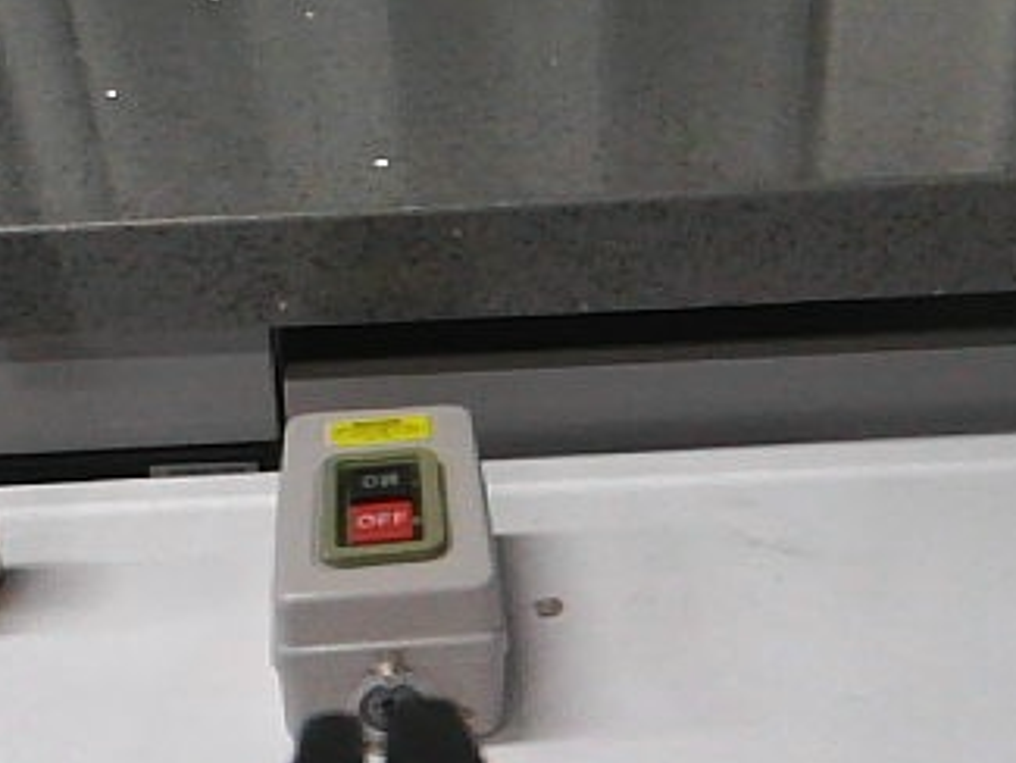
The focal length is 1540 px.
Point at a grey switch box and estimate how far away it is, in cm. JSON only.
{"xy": [392, 605], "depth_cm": 37.6}
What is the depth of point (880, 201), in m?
0.480
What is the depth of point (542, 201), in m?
0.485
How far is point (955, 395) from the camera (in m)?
0.526
